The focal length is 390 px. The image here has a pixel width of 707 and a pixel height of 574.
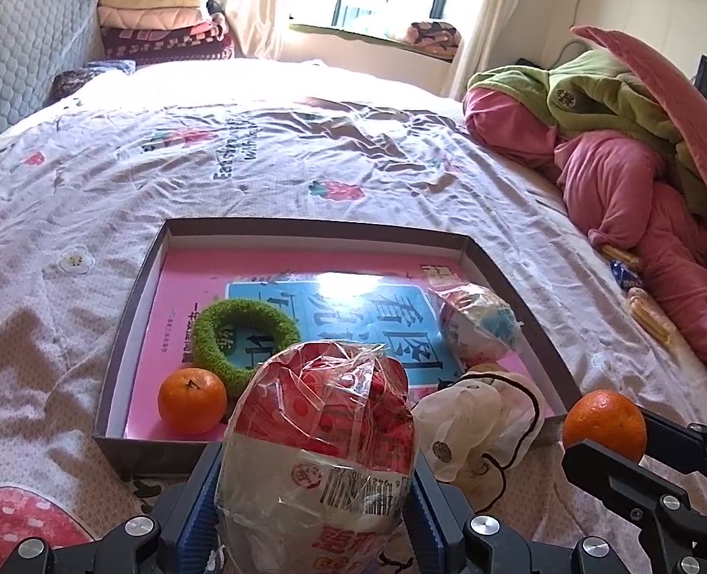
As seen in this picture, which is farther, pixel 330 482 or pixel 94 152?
pixel 94 152

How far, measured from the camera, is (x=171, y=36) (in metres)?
1.359

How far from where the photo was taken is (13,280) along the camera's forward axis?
23.3 cm

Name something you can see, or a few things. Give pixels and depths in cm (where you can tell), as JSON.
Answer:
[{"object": "green fuzzy ring", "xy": [243, 330]}, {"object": "shallow box", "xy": [134, 336], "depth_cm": 22.3}, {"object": "white cloth pouch", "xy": [474, 422], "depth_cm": 15.1}]

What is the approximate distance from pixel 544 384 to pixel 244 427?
25.6cm

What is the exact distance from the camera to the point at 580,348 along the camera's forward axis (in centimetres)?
32.8

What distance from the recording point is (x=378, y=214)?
1.514 feet

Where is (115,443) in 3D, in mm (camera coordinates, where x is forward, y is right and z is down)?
(145, -112, 70)

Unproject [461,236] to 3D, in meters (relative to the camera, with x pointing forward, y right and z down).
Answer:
(0.391, 0.113, -0.054)

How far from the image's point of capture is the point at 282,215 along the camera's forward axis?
1.354ft

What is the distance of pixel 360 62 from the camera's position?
2535mm

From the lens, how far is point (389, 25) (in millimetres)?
2632

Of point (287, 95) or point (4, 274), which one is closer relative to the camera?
point (4, 274)

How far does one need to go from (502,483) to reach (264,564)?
0.130m

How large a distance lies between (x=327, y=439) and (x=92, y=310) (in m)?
0.252

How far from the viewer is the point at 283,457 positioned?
75 mm

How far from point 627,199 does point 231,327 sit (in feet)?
2.247

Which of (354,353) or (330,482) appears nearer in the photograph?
(330,482)
